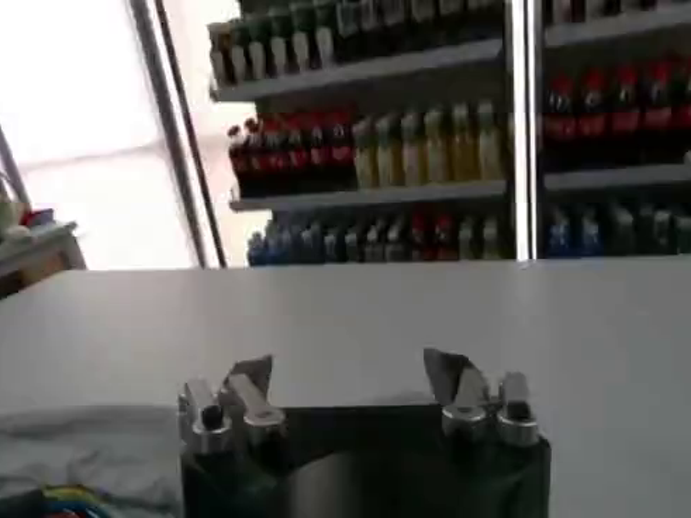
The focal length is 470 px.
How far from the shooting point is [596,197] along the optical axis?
1410 millimetres

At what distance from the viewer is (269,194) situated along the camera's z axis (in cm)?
153.5

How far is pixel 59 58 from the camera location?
2378mm

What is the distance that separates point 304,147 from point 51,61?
5.988 feet

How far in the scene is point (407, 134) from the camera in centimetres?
135.1

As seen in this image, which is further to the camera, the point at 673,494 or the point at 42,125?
the point at 42,125

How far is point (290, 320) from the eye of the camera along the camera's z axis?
22.01 inches

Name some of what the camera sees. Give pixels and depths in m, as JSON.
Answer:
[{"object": "shirt", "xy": [24, 452], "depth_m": 0.394}]

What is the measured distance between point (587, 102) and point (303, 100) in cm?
96.4

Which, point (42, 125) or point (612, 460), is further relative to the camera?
point (42, 125)

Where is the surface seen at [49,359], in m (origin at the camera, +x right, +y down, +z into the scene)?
(-0.364, 0.124, 0.562)

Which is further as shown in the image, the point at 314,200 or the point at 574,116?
the point at 314,200

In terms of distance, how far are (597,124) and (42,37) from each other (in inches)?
102.81

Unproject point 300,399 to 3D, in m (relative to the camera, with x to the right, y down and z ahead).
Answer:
(-0.040, 0.125, 0.412)

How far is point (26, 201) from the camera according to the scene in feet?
9.33

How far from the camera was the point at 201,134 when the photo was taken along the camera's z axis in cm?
224.4

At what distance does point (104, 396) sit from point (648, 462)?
47.0 cm

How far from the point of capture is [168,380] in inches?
18.66
